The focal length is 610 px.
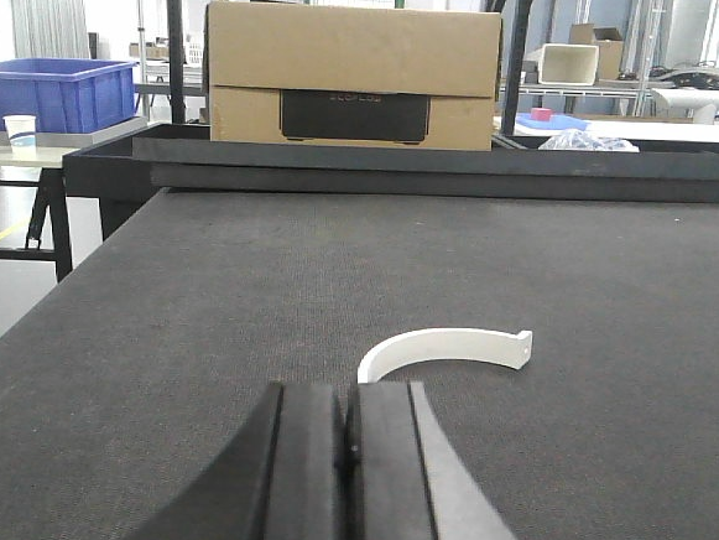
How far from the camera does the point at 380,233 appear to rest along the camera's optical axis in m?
0.797

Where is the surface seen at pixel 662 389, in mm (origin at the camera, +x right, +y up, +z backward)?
(220, -87, -464)

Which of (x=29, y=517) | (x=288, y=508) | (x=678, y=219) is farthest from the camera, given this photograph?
(x=678, y=219)

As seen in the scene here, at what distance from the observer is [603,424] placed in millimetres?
416

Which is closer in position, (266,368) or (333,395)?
(333,395)

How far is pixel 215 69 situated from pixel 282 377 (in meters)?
0.639

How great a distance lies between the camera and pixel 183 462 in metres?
0.356

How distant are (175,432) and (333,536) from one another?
331 mm

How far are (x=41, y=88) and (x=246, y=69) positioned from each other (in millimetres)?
771

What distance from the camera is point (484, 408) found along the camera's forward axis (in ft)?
1.394

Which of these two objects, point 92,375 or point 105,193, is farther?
point 105,193

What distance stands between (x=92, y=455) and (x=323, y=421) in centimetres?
31.1

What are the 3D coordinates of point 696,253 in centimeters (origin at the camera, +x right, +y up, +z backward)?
(41.2, 2.1, -77.8)

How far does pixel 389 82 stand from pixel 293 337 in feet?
1.887

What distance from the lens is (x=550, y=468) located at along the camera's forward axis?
369mm

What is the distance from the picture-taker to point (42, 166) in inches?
51.78

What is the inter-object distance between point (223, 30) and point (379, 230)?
40.5 cm

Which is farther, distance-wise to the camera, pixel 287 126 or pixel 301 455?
pixel 287 126

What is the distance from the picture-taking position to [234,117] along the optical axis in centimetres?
95.2

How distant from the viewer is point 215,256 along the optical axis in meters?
0.686

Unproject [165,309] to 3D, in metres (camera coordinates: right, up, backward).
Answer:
(-0.175, -0.035, -0.548)

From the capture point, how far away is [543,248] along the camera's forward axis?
0.772m

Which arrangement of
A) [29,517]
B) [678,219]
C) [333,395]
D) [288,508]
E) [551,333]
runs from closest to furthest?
[288,508], [333,395], [29,517], [551,333], [678,219]
